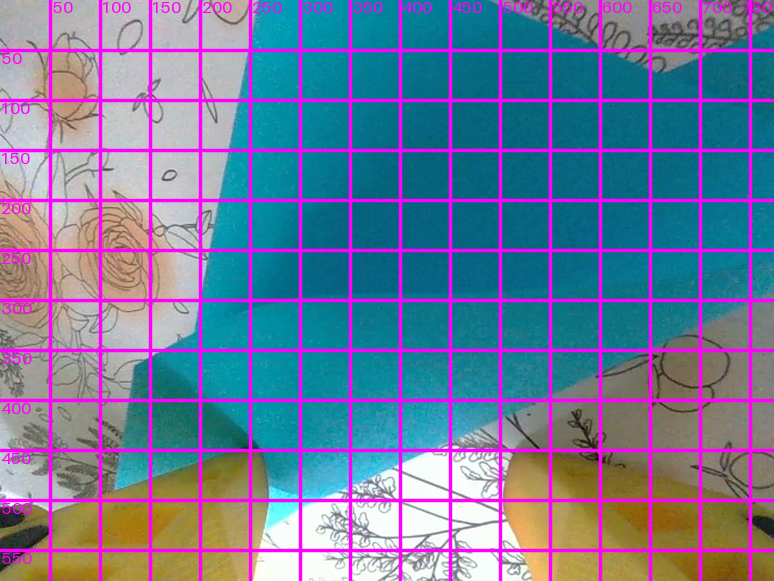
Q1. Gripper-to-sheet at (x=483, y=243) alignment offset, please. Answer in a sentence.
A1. The planar move that aligns the end effector with the sheet at (x=483, y=243) is 0.5 inches to the right and 1.8 inches up.

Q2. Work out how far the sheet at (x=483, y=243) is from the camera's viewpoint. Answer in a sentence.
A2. Looking through the camera, the sheet at (x=483, y=243) is about 2.9 inches away.

